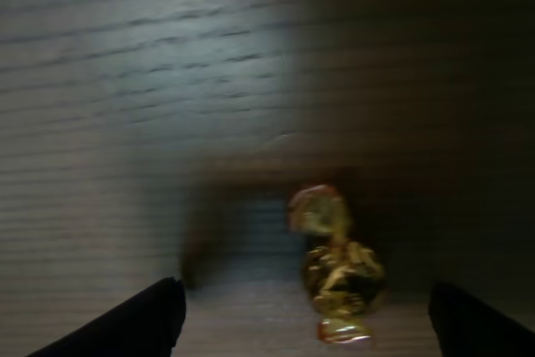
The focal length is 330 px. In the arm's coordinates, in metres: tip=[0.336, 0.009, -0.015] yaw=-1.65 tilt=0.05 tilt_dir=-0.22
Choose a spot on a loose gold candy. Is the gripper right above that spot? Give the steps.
Loose gold candy: at (333, 270)
Going straight down, the gripper lands at: (312, 281)
Error right in the image ≈ 0.005 m
Error up in the image ≈ 0.015 m
Image right, in the arm's axes = (cos(yaw), sin(yaw)) = (cos(-1.65), sin(-1.65)) = (-0.079, -0.997)
Image up, in the arm's axes = (-sin(yaw), cos(yaw)) = (0.997, -0.079)
Move = error right × image right + error up × image up = 0.005 × (-0.079, -0.997) + 0.015 × (0.997, -0.079) = (0.015, -0.006) m
Target = tip + move = (0.336, 0.009) + (0.015, -0.006) = (0.351, 0.003) m
Length of the move = √(0.015² + (-0.006)²) = 0.016 m
Lined up (within 0.02 m)? 0.016 < 0.02, so yes
